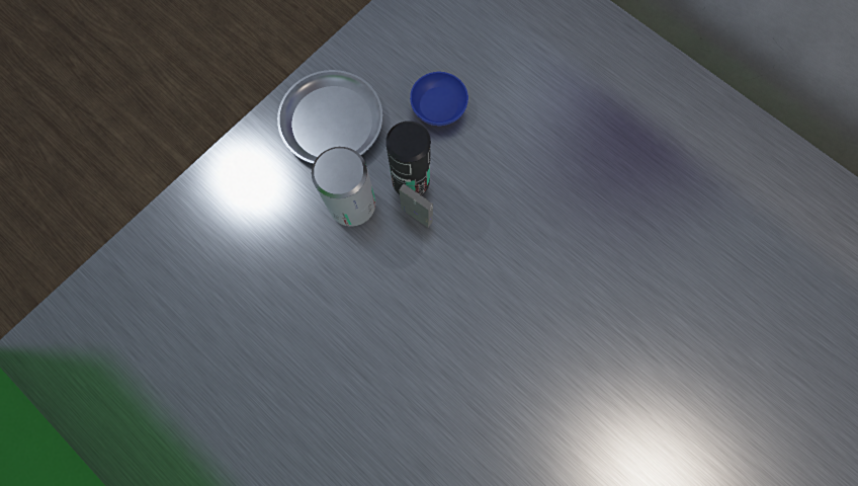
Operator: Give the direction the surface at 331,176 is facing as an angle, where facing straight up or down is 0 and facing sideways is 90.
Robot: Approximately 0°
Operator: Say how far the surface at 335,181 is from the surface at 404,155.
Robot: Approximately 86 mm
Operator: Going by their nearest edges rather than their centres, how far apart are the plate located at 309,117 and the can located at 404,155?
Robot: Approximately 46 mm
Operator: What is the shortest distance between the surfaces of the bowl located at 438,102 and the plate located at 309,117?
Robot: Approximately 41 mm
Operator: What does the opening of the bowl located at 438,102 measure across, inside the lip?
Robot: Approximately 79 mm
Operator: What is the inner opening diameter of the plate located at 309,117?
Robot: Approximately 144 mm
